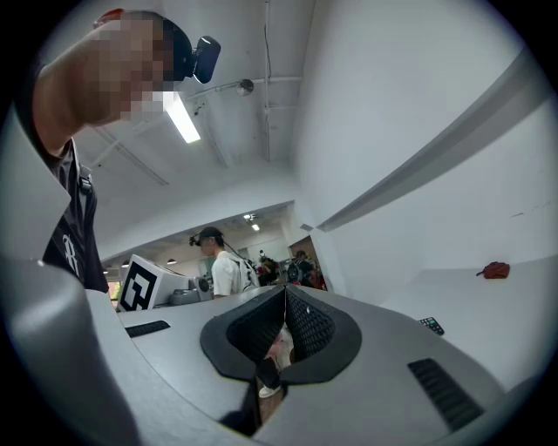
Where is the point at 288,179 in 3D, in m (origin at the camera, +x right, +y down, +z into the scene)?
(0.121, -0.730, 2.311)

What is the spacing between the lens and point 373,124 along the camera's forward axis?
55.0 centimetres

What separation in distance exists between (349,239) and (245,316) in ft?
5.37

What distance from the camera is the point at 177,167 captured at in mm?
2020

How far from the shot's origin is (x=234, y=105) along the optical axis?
1255mm

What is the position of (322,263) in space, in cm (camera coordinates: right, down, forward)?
(66.7, 70.9, 205.0)

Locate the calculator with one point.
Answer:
(431, 326)

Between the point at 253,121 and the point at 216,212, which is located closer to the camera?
the point at 253,121

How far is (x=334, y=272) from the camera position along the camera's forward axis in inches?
74.16

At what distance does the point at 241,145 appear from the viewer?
199.2cm

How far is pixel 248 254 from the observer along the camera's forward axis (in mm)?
4306

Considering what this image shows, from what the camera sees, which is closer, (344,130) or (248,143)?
(344,130)

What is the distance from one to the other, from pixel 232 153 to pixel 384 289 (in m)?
2.80

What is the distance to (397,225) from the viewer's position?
0.76 meters

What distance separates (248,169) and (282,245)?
287.1cm

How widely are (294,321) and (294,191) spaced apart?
2272 millimetres

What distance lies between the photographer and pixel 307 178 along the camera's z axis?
1837mm

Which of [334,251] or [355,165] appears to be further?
[334,251]
